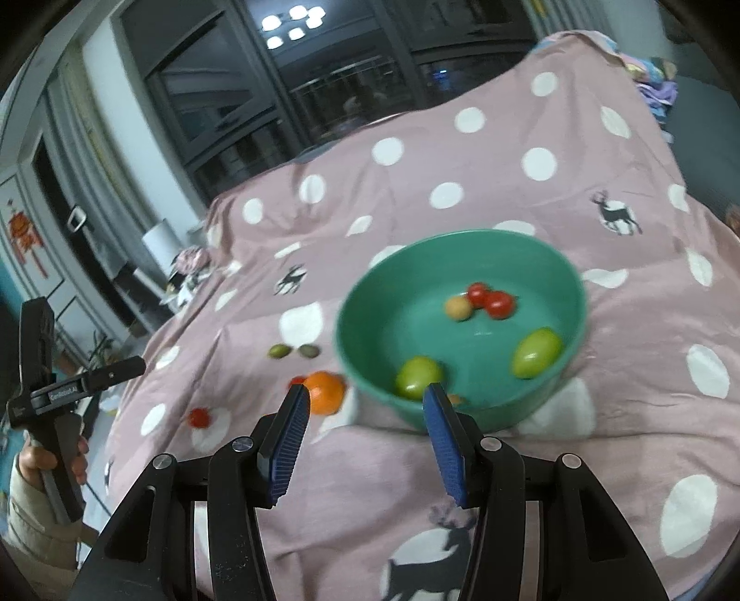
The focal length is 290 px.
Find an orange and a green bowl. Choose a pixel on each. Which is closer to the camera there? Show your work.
Orange: pixel (324, 387), depth ≈ 25.6 cm
Green bowl: pixel (391, 318), depth ≈ 30.7 cm
Compare the depths: 25.6 < 30.7
Answer: orange
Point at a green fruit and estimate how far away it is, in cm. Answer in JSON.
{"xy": [540, 349], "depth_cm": 19.6}
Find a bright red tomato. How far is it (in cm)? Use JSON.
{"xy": [499, 305], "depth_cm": 26.4}
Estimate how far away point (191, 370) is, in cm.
43.9
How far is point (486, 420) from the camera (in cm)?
15.5
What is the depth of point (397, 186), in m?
0.576
